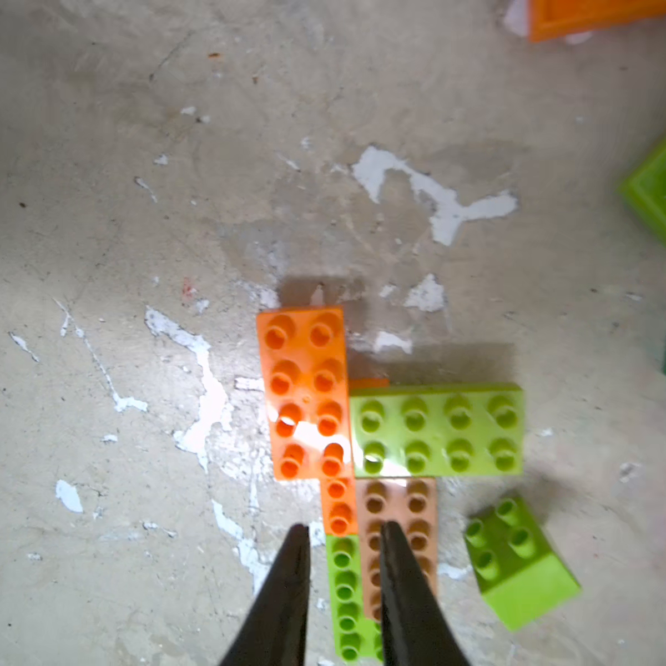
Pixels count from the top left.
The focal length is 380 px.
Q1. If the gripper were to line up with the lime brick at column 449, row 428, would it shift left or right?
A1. right

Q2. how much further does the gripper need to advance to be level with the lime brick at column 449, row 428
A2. approx. 5 centimetres

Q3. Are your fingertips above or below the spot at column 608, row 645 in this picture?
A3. above

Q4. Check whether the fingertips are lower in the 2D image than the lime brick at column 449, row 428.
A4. yes

